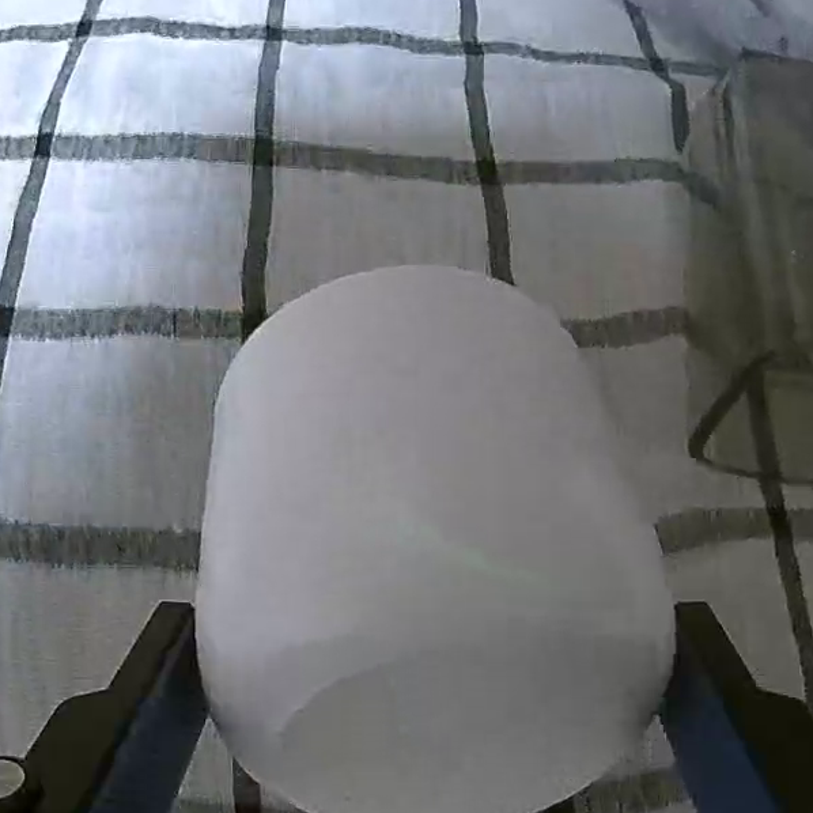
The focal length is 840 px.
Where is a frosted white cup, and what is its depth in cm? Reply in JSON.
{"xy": [437, 611], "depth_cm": 8.5}
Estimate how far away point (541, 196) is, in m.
0.217
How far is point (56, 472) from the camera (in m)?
0.166
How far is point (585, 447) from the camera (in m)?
0.104
